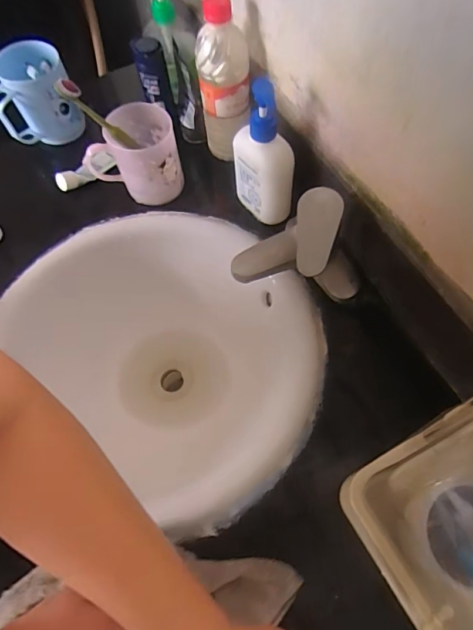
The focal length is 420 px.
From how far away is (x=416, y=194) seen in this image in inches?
16.10

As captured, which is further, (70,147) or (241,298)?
(70,147)

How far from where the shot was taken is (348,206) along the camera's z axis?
0.498 metres

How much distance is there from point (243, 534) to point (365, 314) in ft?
0.963

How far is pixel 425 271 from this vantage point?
42.8 cm

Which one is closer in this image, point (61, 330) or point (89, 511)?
point (89, 511)

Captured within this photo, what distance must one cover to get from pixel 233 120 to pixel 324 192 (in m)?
0.213

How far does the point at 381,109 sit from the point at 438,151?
0.077m

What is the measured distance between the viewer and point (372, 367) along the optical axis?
1.707 ft

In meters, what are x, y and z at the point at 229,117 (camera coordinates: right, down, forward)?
(-0.007, -0.268, 0.594)

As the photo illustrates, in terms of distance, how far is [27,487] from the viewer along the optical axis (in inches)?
11.09

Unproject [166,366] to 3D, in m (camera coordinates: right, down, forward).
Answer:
(-0.101, 0.079, 0.639)

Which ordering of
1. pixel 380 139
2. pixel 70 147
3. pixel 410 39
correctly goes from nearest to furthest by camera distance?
1. pixel 410 39
2. pixel 380 139
3. pixel 70 147

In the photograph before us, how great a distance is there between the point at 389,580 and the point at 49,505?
1.062 feet

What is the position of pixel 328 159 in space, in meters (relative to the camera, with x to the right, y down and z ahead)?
(0.111, -0.184, 0.503)

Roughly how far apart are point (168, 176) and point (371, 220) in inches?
11.01

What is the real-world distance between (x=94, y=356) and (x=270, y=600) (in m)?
0.403

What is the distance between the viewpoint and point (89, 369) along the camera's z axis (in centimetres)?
64.3

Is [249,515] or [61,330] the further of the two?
[61,330]

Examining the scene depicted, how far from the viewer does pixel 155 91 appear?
618 millimetres

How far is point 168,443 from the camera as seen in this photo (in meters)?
0.605

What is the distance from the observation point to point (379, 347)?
521 mm

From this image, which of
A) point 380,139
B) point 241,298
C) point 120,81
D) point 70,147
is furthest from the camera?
point 120,81
